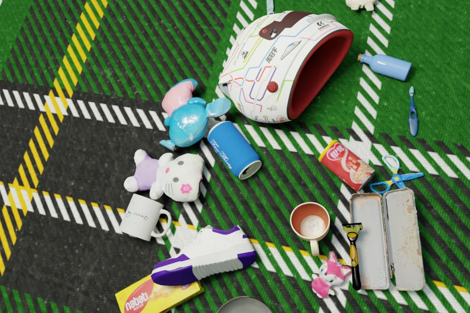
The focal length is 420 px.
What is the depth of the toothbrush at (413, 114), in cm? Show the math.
Edge pixels: (413, 87), (413, 136)
Physical size parallel to the image plane ≈ 12.2 cm
Size in the image = 136 - 87 = 49 px
Depth = focal length · physical size / size in the image = 420 · 12.2 / 49 = 104.6 cm
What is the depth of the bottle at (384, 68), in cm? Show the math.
Edge pixels: (357, 57), (408, 72)
Physical size parallel to the image plane ≈ 13.6 cm
Size in the image = √((408 - 357)² + (72 - 57)²) = 53 px
Depth = focal length · physical size / size in the image = 420 · 13.6 / 53 = 107.8 cm
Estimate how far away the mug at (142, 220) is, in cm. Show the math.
Edge pixels: (125, 211), (169, 228)
Physical size parallel to the image plane ≈ 11.9 cm
Size in the image = √((169 - 125)² + (228 - 211)²) = 47 px
Depth = focal length · physical size / size in the image = 420 · 11.9 / 47 = 106.3 cm
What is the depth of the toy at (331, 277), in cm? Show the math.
Edge pixels: (347, 265), (320, 298)
Physical size parallel to the image plane ≈ 9.3 cm
Size in the image = √((347 - 320)² + (298 - 265)²) = 43 px
Depth = focal length · physical size / size in the image = 420 · 9.3 / 43 = 90.8 cm
